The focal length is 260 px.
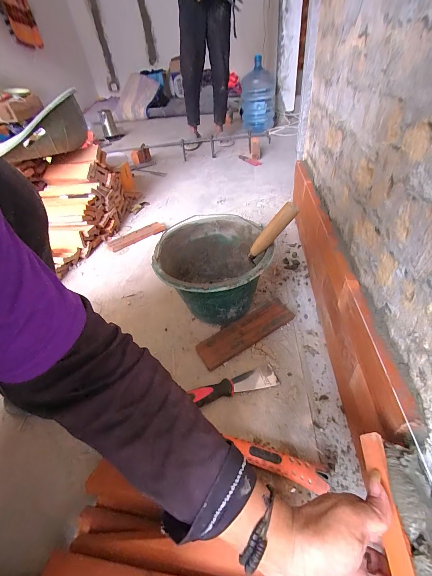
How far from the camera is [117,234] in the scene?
1060 millimetres

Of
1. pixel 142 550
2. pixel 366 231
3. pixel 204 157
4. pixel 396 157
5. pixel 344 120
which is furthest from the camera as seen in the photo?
pixel 204 157

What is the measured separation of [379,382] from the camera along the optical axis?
327 mm

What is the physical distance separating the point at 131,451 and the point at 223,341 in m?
0.351

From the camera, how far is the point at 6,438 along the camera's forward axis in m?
0.485

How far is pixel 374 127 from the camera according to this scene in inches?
15.38

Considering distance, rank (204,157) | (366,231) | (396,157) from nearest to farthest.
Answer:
(396,157) < (366,231) < (204,157)

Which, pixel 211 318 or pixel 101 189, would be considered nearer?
pixel 211 318

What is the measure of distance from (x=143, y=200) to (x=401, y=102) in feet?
3.883

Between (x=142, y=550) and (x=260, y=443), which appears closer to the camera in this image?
(x=142, y=550)

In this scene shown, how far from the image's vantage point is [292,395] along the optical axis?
0.475 m

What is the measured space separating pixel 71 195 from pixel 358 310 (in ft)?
3.305

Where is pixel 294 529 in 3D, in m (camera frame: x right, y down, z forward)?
(0.063, 0.194, 0.207)

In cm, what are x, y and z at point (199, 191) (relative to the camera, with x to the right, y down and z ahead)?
(-8.3, -48.4, 128.9)

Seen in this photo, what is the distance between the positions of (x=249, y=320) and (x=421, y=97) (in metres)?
0.450

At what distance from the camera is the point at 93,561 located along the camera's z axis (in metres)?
0.275

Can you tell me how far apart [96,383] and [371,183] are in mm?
455

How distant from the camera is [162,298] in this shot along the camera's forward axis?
728 mm

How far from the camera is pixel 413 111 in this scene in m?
0.287

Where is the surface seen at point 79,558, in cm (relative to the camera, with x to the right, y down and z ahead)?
(-14.8, 29.4, 28.0)

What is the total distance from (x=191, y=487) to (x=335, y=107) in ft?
2.414

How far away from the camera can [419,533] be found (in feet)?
0.696

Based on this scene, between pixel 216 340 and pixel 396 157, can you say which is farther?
pixel 216 340
